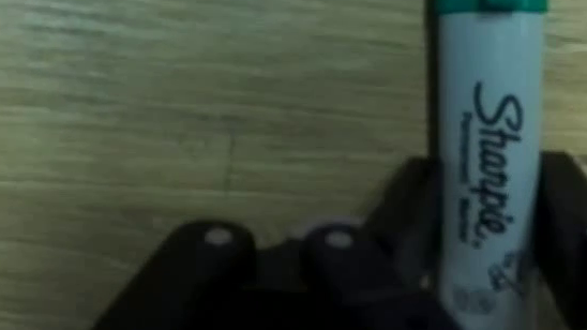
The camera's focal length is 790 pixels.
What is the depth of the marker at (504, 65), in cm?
15.3
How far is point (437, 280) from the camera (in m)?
0.124
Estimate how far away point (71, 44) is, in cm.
15.9
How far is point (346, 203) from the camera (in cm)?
17.0
